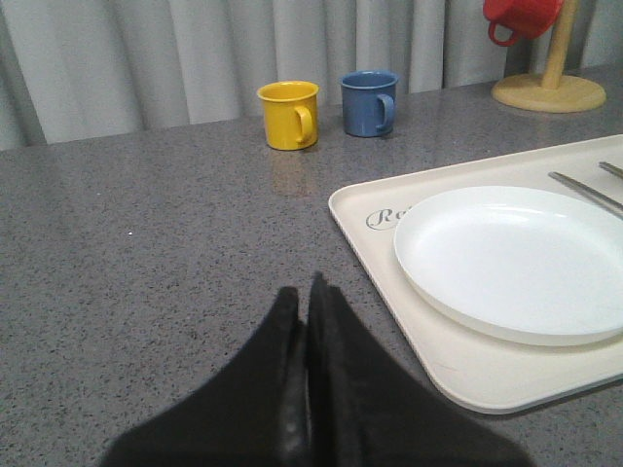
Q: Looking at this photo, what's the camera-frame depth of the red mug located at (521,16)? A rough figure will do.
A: 615 mm
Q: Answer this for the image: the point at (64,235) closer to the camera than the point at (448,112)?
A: yes
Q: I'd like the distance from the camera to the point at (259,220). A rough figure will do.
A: 461 mm
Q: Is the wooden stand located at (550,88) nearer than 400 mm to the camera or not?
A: no
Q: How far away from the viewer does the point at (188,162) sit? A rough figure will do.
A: 591 mm
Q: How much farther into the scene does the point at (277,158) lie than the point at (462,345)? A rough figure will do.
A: 278 mm
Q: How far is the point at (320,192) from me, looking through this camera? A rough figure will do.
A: 502 mm
